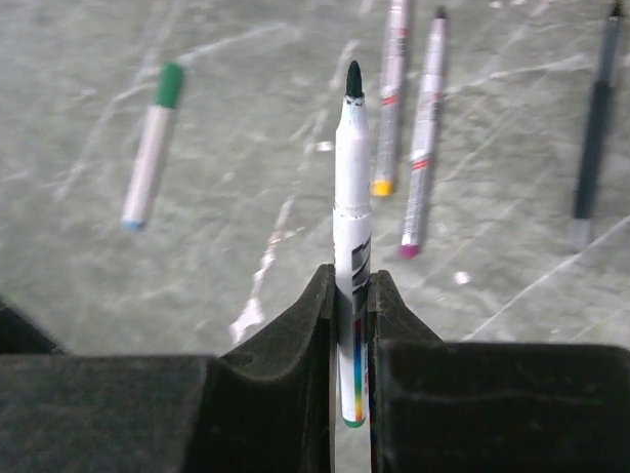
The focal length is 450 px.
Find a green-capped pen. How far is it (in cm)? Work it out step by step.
Position in the image: (152, 144)
Endpoints: (133, 229), (174, 63)
Span in the image = sqrt((174 - 133)^2 + (229 - 63)^2) = 171 px
Real span ≈ 12.2 cm
Depth = focal length * real span / span in the image = 450 * 12.2 / 171 = 32.1 cm
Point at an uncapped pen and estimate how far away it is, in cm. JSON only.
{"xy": [352, 175], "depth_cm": 11.1}
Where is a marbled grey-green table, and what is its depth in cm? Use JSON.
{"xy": [56, 236], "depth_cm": 36.4}
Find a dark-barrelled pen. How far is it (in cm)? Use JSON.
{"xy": [595, 114], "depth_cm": 21.3}
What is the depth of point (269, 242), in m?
0.291
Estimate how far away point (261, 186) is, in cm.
28.9
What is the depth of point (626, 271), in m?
0.220
